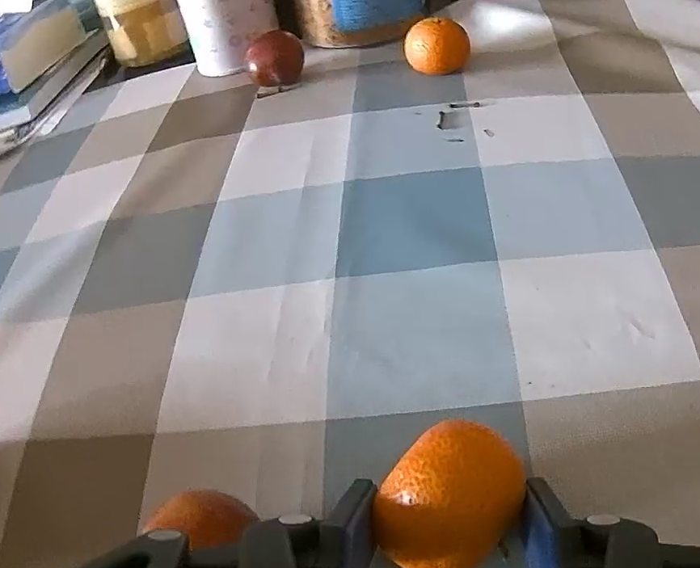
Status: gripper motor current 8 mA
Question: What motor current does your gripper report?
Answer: My gripper motor current is 8 mA.

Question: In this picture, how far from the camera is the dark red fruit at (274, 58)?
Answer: 34.8 cm

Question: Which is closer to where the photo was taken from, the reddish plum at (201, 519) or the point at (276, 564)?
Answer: the point at (276, 564)

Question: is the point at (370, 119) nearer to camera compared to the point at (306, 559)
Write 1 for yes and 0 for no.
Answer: 0

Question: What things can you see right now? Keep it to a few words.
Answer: Orange and reddish fruits, jars or containers, stacked items, checked tablecloth.

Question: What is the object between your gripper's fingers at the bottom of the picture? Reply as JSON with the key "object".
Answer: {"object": "orange citrus fruit"}

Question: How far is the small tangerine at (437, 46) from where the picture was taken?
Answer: 32.5 cm

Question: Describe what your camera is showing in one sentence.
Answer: My gripper is around an orange citrus fruit above a table with a checked cloth, with more fruit and some containers further back.

